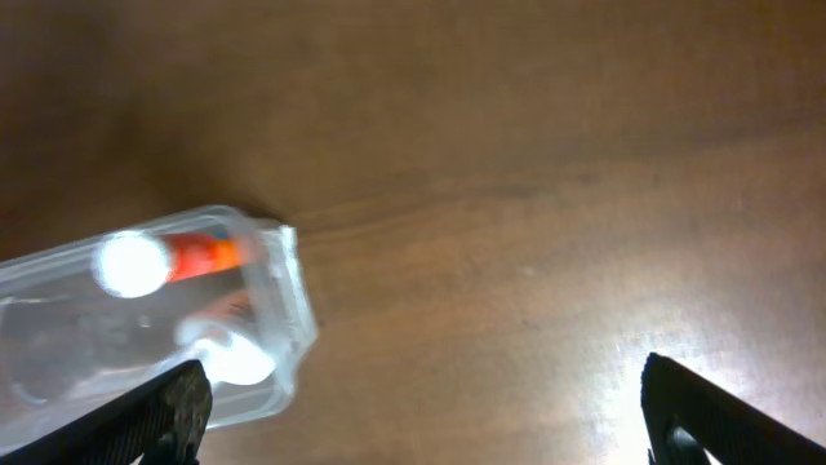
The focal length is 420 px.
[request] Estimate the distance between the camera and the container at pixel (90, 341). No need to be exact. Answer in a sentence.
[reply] From the viewpoint of this photo, the container is 37 cm away.
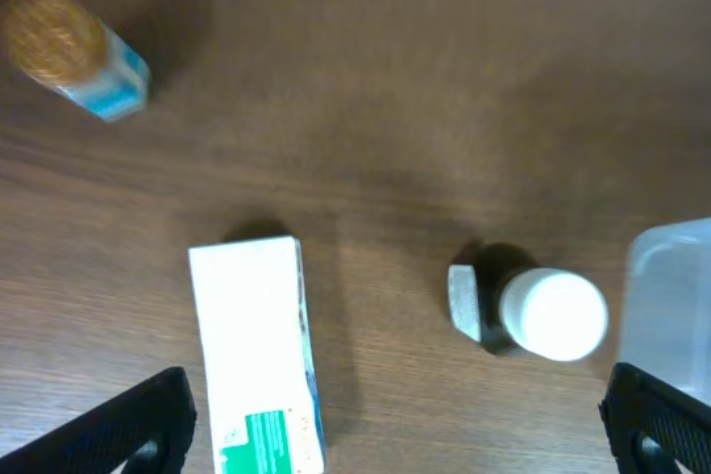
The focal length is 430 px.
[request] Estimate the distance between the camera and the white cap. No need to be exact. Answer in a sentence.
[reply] From the viewpoint of this photo, the white cap is 14 cm away.
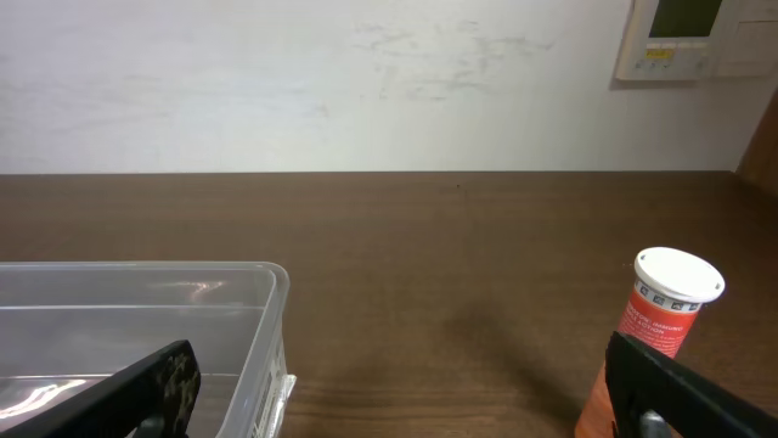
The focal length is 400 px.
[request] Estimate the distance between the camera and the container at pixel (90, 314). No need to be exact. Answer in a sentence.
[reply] From the viewpoint of this photo, the container at pixel (90, 314) is 26 cm away.
